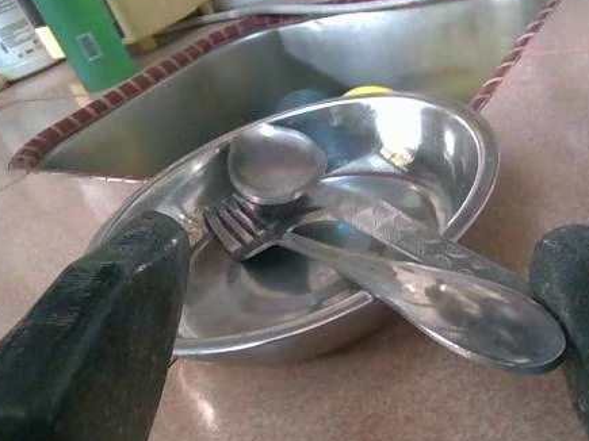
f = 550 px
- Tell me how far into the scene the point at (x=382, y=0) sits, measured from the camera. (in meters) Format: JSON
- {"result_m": 0.502}
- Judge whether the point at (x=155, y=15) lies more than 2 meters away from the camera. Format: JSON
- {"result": false}
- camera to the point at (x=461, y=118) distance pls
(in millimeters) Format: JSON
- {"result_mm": 174}
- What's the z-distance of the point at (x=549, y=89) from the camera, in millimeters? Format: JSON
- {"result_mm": 233}
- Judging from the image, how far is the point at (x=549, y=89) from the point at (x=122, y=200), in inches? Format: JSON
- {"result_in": 8.6}
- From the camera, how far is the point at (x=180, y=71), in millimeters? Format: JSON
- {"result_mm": 588}
